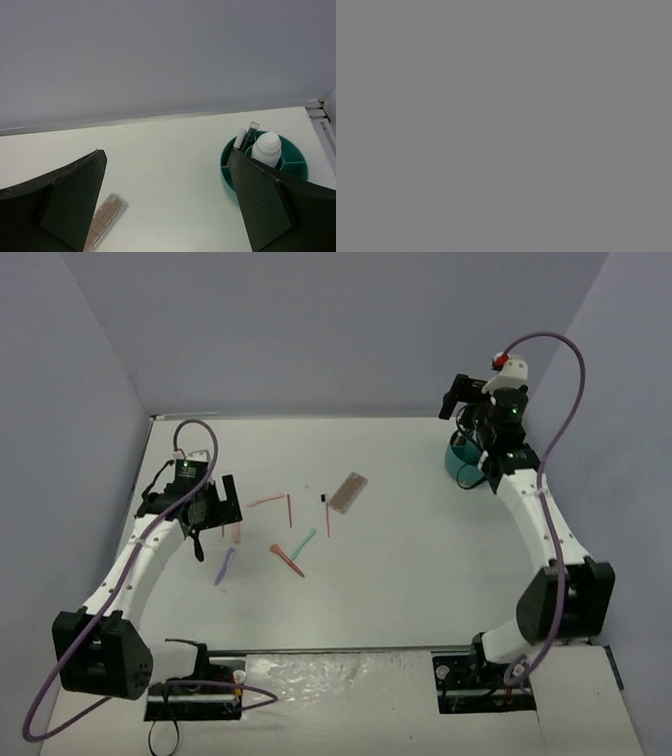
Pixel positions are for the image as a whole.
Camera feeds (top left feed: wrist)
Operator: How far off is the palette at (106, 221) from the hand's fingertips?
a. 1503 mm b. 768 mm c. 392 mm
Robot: c
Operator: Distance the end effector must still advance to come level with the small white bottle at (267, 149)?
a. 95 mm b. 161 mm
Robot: a
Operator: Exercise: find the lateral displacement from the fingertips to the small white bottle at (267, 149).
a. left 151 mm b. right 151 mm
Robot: b
